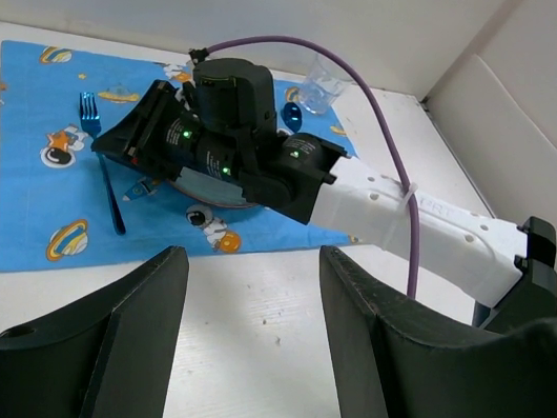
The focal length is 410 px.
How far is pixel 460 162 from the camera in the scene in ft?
3.00

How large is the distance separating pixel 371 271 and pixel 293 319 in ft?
0.53

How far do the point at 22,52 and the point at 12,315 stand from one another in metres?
0.38

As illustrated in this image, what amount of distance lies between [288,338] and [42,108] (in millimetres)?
424

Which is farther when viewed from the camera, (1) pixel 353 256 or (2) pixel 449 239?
(1) pixel 353 256

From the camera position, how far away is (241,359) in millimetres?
447

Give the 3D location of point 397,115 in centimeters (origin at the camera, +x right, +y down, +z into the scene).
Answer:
(26.2, -20.6, 91.0)

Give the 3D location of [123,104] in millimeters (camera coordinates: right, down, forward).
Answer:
(-222, -149, 580)

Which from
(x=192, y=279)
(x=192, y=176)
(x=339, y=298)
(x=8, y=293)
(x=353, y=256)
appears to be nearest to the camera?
(x=339, y=298)

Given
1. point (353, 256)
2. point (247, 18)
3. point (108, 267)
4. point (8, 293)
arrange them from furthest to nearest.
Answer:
point (247, 18) > point (353, 256) > point (108, 267) > point (8, 293)

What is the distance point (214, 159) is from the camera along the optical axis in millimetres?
399

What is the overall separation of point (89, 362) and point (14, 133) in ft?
1.68

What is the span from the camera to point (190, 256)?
49.0 centimetres

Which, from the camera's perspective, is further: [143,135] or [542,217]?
[542,217]

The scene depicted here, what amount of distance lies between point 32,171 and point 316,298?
377 mm

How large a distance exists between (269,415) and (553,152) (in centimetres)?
72.5

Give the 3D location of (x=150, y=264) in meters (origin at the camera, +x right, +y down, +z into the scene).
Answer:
(-0.038, 0.016, 0.120)

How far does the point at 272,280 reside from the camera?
522 millimetres

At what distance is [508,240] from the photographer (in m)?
0.35

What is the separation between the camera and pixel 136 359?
0.09m

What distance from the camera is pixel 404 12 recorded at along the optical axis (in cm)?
78.6

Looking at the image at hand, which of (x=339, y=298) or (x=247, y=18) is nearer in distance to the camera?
(x=339, y=298)

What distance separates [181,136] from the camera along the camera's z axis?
418mm
